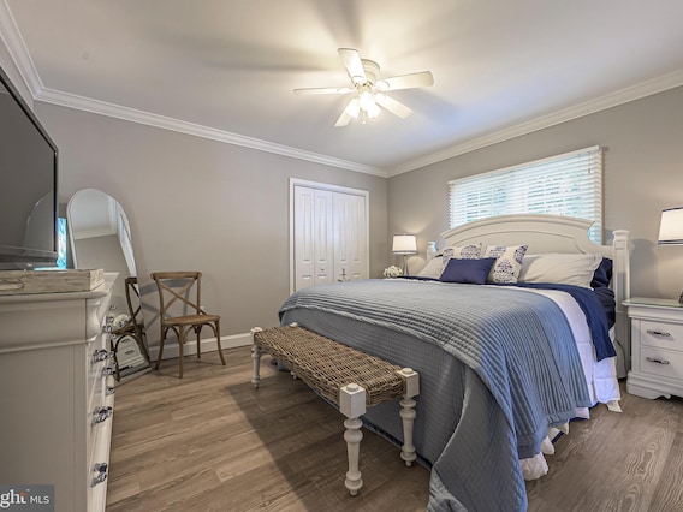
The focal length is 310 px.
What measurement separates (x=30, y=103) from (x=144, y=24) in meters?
1.51

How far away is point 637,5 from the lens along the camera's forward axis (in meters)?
1.67

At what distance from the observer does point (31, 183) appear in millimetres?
1259

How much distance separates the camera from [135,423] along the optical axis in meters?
2.00

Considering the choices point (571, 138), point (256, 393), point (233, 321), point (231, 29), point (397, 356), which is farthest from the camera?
point (233, 321)

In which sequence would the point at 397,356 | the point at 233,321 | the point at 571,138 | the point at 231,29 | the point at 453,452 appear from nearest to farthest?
the point at 453,452 → the point at 397,356 → the point at 231,29 → the point at 571,138 → the point at 233,321

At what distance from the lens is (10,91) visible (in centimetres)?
107

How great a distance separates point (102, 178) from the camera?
301 cm

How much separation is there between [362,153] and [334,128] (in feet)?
2.99

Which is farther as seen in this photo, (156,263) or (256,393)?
(156,263)

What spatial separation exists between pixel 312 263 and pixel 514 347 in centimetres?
320

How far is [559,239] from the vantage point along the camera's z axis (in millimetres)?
2910

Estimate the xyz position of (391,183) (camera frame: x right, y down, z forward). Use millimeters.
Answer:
(837, -1193, 5039)

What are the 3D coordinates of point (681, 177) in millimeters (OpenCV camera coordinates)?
(2683, -620, 2304)

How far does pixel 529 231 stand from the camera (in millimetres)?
3137

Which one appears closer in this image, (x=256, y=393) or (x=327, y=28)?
(x=327, y=28)

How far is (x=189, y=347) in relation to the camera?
3.41 metres

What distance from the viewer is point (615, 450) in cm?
155

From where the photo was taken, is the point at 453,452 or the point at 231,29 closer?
the point at 453,452

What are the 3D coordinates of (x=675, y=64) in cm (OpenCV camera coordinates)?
(251, -144, 219)

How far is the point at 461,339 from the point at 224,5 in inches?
86.2

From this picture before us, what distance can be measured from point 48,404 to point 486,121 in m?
3.76

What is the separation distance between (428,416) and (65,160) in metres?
3.56
